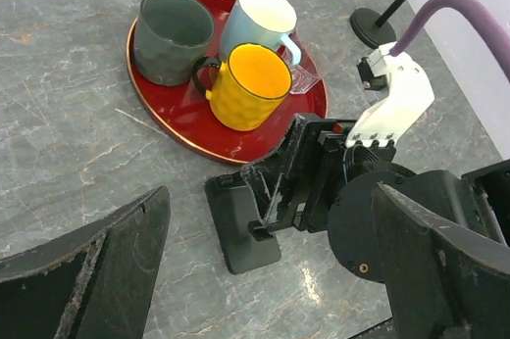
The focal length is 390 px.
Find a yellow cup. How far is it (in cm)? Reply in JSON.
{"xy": [252, 84], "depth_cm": 46.1}
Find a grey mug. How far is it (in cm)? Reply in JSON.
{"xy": [167, 59], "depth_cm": 45.3}
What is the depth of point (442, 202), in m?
0.175
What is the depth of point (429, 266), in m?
0.094
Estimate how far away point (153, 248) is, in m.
0.128
